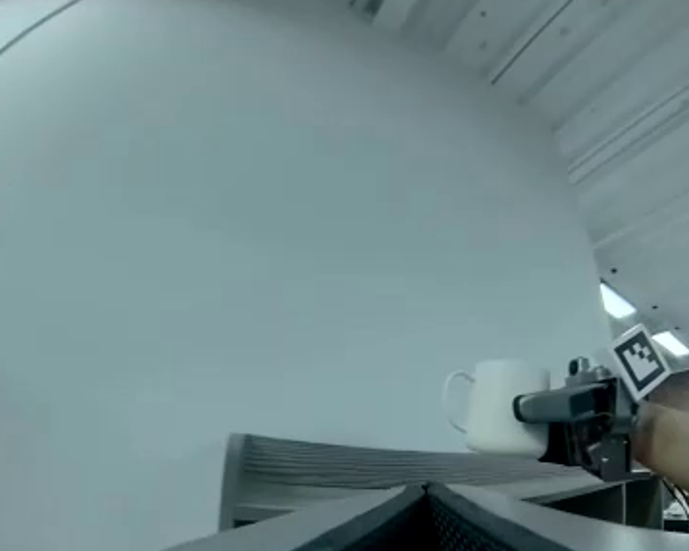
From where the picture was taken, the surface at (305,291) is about 441 millimeters away.
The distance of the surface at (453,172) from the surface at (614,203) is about 1772 millimeters.
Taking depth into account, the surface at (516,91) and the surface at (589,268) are 1013 millimeters apart.
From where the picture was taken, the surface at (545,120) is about 1301 millimeters away.
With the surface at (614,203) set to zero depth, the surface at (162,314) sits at -1140 millimeters.
